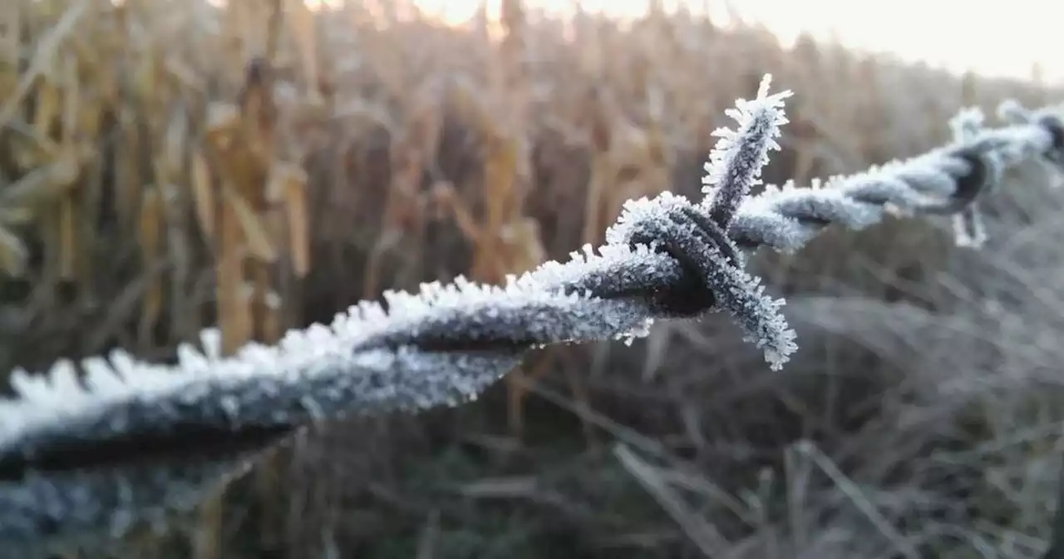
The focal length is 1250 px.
[request] Could you estimate how far the wire knot at pixel (706, 270) is from the camera, in millimetres? Leave out the unit.
[reply] 144
[request] Could you estimate how far the surface at (248, 410) is from the camera, in millimetres? Leave out the unit.
[reply] 111
[request] Could you estimate how far the surface at (439, 330) is from the camera, in millimetres? Leave out the unit.
[reply] 125
[request] Could you estimate how far the surface at (729, 183) is from the camera, in millimetres? Leave out the unit.
[reply] 146
